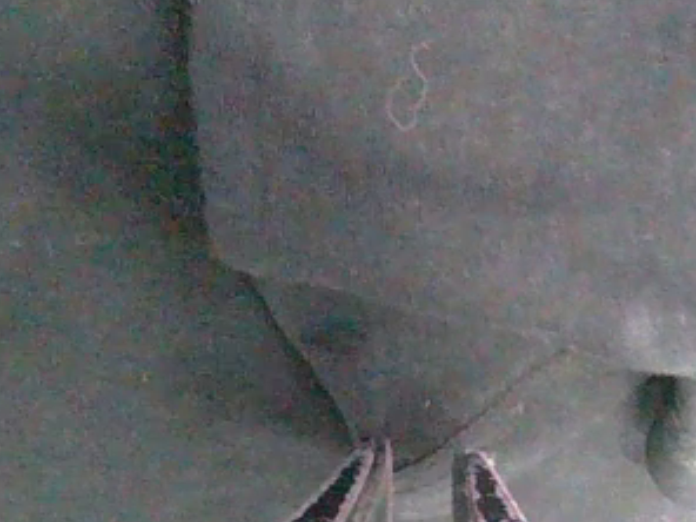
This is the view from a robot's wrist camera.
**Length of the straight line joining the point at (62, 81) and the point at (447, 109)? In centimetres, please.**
I get 4.4 centimetres.

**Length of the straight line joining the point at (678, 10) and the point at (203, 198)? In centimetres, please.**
I get 6.8 centimetres.

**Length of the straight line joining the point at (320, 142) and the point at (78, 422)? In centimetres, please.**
I get 5.5 centimetres.

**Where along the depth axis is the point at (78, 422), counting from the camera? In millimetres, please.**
Depth: 133 millimetres.

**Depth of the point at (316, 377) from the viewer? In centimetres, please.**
That's 14.3 centimetres.

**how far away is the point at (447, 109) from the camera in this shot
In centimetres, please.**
Looks like 11.5 centimetres.

